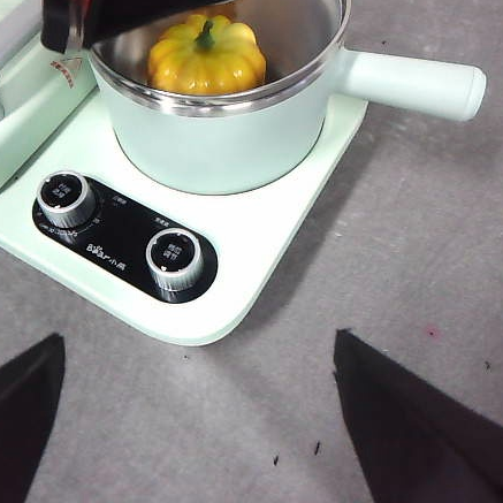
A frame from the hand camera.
If a printer prints this photo starting from its bottom edge, which of the knob at (173, 249) or the green stem at (204, 42) gets printed first?
the knob

To keep a napkin apart from the knob at (173, 249), which side of the photo, right or left, should it be placed on?
right

